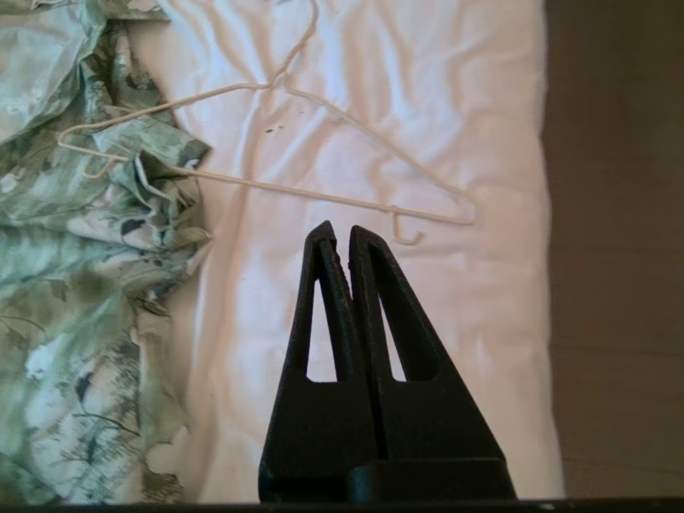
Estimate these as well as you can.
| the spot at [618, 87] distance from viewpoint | 105 cm |
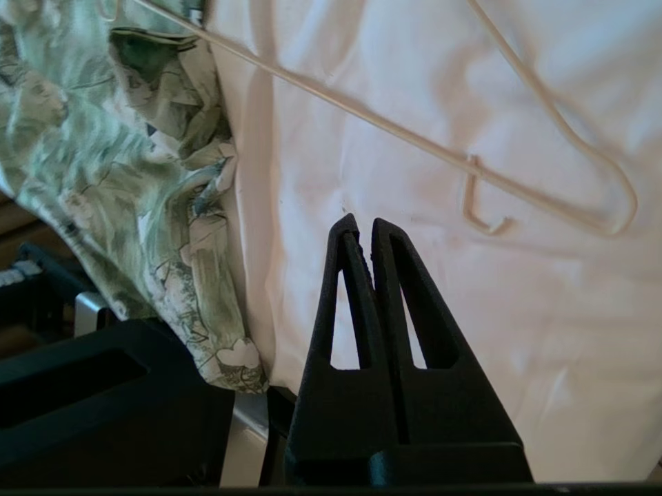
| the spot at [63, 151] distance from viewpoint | 45 cm |
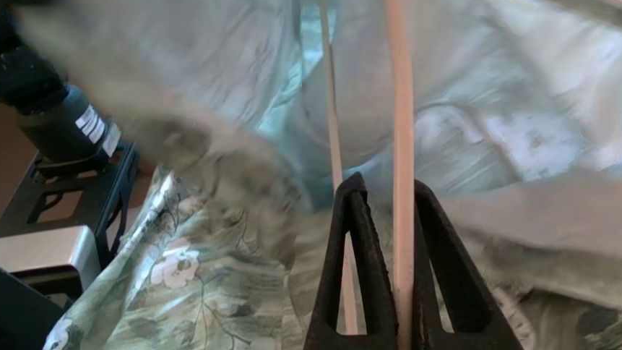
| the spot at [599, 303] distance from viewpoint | 21 cm |
